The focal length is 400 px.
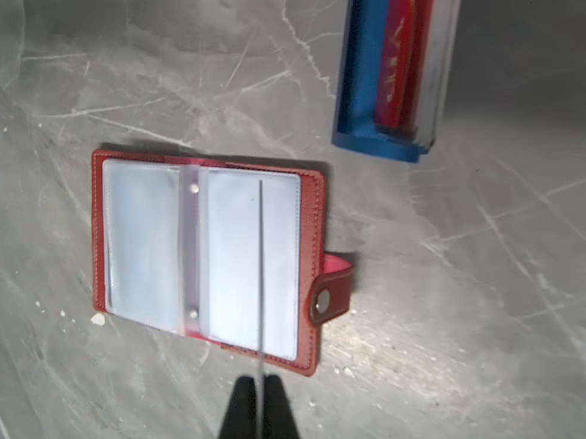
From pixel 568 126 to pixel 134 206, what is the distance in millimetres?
227

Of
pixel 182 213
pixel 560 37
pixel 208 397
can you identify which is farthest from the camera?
pixel 208 397

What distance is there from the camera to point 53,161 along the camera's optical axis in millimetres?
266

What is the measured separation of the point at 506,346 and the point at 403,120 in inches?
4.55

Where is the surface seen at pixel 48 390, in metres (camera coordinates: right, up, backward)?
(-0.200, -0.128, -0.316)

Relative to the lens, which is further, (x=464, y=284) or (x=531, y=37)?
(x=464, y=284)

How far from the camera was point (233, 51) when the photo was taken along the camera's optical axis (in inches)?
8.25

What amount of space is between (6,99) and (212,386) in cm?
24.7

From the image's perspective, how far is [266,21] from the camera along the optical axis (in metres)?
0.201

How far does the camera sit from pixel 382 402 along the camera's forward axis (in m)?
0.222

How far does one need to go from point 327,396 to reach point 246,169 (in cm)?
12.3

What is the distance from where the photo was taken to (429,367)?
21.1cm

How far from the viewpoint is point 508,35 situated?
0.172 meters

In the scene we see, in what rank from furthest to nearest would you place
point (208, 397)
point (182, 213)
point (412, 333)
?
point (208, 397) > point (182, 213) > point (412, 333)

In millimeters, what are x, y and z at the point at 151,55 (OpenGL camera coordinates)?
(-86, 93, -225)

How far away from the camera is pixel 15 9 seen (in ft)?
0.827

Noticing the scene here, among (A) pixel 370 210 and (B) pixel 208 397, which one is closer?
(A) pixel 370 210

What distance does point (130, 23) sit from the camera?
0.225m

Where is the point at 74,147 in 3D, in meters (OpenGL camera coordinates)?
(-0.152, 0.047, -0.257)

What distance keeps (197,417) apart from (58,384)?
13.2 centimetres

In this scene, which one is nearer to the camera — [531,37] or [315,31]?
[531,37]

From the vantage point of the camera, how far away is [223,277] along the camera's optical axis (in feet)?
0.767

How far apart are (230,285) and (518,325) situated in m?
0.139
